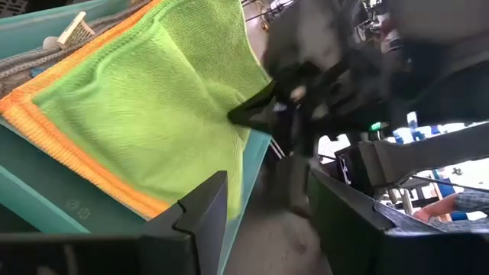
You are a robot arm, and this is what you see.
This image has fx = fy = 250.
Operator: Would the gripper fingertips overshoot the yellow-orange towel seen at (72, 156) given a forward move of 1.3 centimeters? Reply YES or NO.
Robot: NO
Operator: Is the yellow-orange towel seen at (72, 156) currently to the right of your hand? Reply YES or NO.
Robot: NO
Operator: Does the lime green towel seen at (145, 114) lie to the right of the gripper in the frame? Reply YES or NO.
Robot: NO
